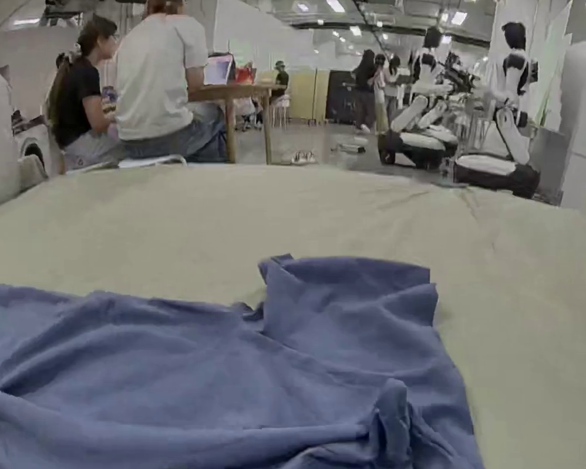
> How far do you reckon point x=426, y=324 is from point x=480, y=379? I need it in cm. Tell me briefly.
About 7.1cm.
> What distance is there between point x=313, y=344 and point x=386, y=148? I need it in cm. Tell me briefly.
Straight line: 340.8cm.
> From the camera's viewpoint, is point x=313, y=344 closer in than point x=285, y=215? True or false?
true
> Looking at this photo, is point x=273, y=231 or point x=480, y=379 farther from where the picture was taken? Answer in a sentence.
Point x=273, y=231 is more distant.
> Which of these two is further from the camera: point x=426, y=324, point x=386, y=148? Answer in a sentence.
Point x=386, y=148 is further.
